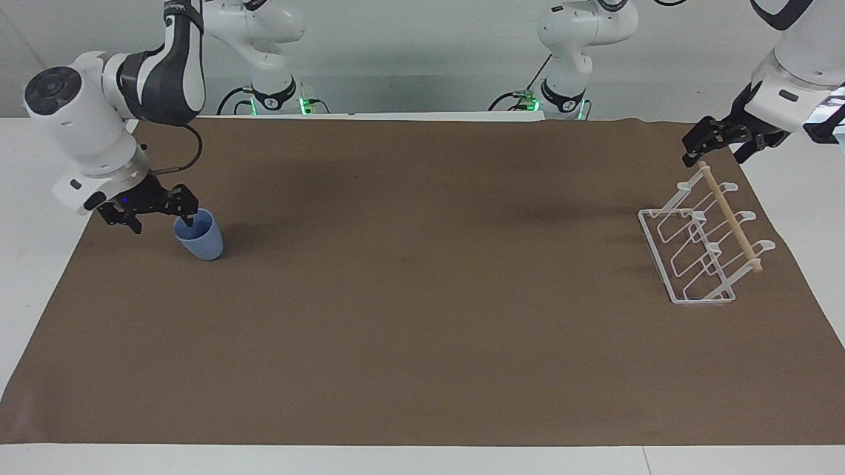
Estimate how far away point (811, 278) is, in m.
0.991
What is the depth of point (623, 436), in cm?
79.0
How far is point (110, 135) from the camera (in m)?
0.618
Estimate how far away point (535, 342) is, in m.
0.892
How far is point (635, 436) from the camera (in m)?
0.792
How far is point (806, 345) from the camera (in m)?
0.902
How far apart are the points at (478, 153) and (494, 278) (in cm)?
36.1
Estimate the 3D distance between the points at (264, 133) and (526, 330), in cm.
81.9
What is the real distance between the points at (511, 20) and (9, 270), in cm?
164.5
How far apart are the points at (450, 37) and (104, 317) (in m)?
1.429
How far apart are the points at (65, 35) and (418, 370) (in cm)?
180.2
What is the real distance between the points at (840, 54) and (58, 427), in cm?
125.5
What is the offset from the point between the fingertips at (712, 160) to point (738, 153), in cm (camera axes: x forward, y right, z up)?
0.0, 4.4, 1.2
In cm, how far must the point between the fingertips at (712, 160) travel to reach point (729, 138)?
8.3
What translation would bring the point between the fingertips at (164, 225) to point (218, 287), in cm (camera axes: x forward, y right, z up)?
9.2, 6.2, -13.3
